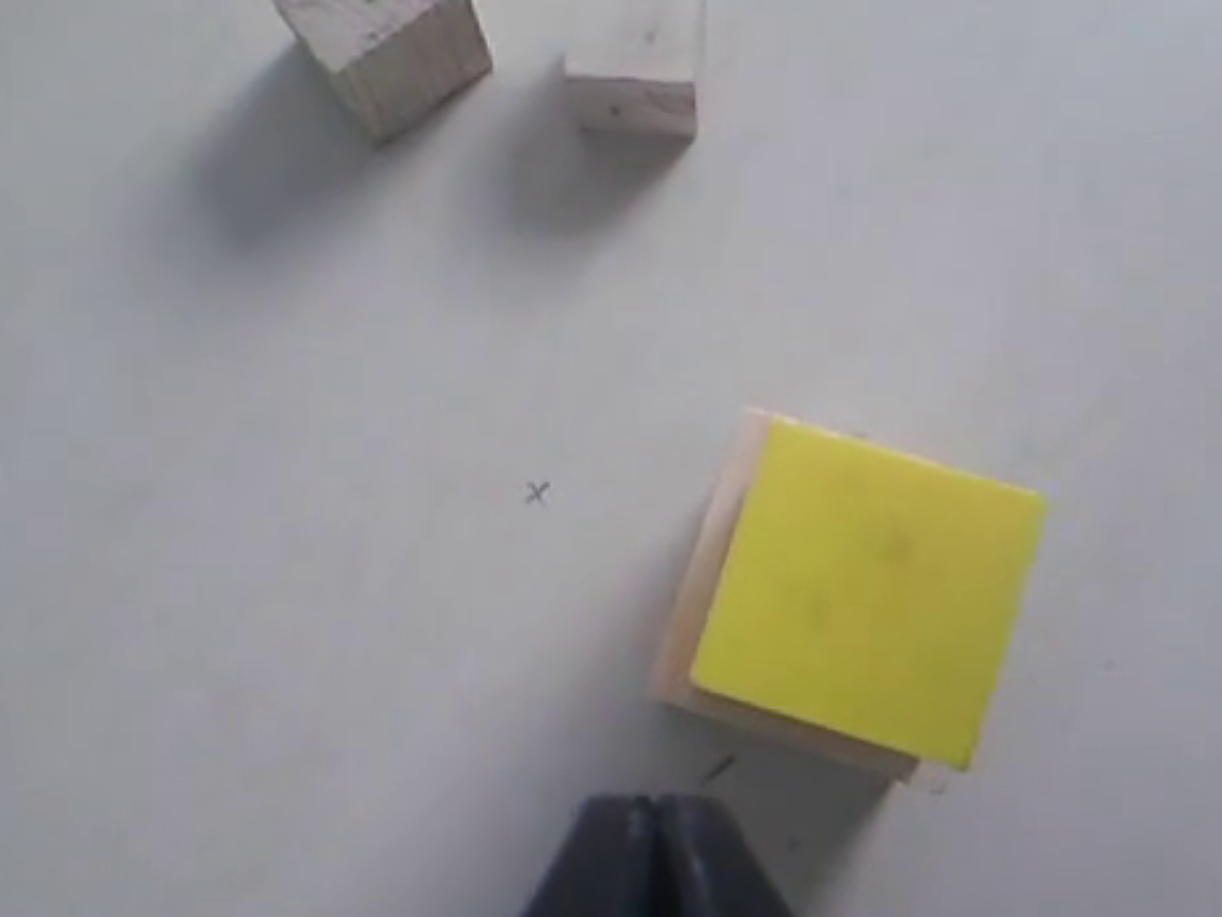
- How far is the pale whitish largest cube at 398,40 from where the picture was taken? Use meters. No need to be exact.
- About 0.39 m.
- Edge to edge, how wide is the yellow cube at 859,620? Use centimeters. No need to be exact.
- About 6 cm.
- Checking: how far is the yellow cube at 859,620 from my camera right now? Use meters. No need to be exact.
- About 0.27 m.
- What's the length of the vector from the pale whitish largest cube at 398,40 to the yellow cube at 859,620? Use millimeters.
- About 241 mm.
